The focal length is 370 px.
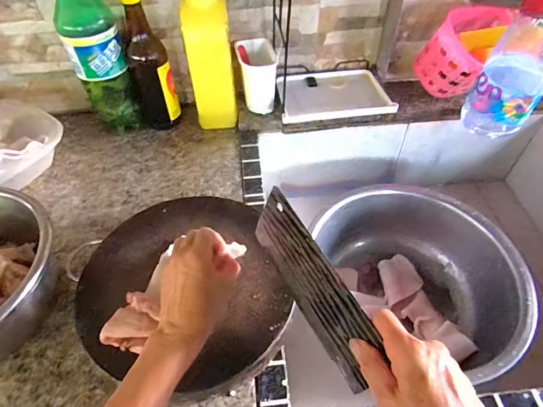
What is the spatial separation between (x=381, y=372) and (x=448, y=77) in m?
0.495

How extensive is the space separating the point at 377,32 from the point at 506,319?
512 mm

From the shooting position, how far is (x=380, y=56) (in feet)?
2.215

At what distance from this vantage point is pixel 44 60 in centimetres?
63.9

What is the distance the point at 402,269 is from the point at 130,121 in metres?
0.570

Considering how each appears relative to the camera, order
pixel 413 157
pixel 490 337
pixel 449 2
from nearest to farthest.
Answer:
pixel 490 337 → pixel 449 2 → pixel 413 157

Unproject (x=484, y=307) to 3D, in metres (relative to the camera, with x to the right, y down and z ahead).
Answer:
(0.341, 0.166, 0.591)

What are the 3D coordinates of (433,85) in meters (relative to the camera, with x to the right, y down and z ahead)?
(0.273, -0.200, 0.623)

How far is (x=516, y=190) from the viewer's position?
78.5cm

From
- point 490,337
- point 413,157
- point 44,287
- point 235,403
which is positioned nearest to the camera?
point 235,403

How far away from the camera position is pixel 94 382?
40.6 cm

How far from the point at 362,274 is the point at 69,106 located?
643 mm

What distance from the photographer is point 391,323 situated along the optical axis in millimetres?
288

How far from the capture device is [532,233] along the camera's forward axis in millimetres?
754

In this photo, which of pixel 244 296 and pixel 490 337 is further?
pixel 490 337

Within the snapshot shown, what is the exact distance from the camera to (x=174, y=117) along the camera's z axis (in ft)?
2.235

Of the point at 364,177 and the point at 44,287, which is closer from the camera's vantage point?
the point at 44,287

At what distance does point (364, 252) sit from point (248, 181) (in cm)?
26.7

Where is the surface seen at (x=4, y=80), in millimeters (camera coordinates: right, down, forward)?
(-487, -224, 671)

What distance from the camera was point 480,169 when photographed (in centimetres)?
80.6

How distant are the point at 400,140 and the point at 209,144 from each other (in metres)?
0.373

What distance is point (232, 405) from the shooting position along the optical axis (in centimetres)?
39.0
